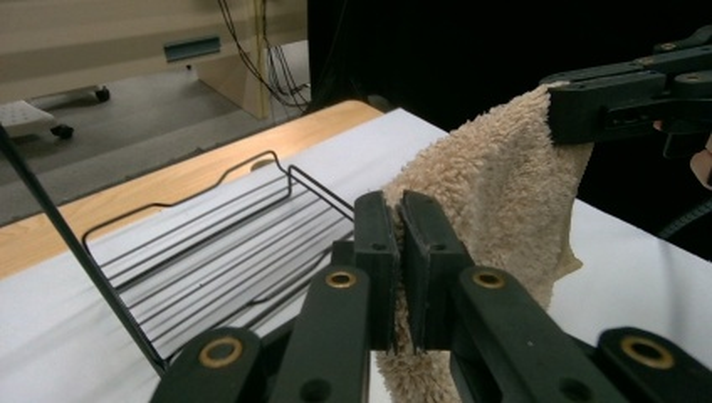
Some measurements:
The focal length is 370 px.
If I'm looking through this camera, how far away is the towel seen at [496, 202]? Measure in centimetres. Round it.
16 cm
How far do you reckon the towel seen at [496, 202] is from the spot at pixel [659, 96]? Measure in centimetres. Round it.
7 cm
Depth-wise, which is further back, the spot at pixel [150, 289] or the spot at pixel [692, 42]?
the spot at pixel [150, 289]
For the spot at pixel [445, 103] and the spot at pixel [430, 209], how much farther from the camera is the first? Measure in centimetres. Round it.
125 cm
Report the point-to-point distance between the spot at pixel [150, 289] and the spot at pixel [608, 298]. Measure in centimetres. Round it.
42 cm
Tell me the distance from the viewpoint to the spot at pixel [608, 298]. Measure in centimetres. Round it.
35 cm
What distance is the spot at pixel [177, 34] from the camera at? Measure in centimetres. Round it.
129 cm
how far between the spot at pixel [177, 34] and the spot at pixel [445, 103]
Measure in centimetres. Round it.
100 cm
